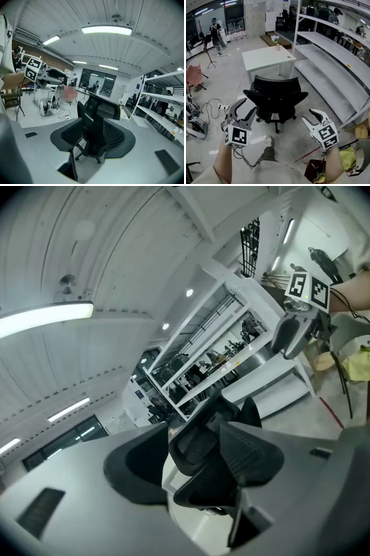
Question: What is the distance between the camera and pixel (91, 409)?
[A] 2.3 meters [B] 3.5 meters
Answer: B

Question: Depth-wise, which is further back, pixel (160, 298) or pixel (187, 329)?
[A] pixel (160, 298) [B] pixel (187, 329)
Answer: A

Question: Camera-to-pixel (184, 270) range?
[A] 0.7 meters [B] 1.1 meters [C] 1.8 meters [D] 0.4 meters
Answer: C

Question: camera to pixel (98, 309) distance pls
[A] 3.4 meters [B] 2.1 meters [C] 1.3 meters
Answer: C

Question: Does the gap between the lens and pixel (179, 367) exceed 1 meter?
[A] No [B] Yes
Answer: B

Question: Compute the depth of pixel (260, 308) in camera coordinates.
[A] 0.9 meters [B] 1.3 meters
Answer: B

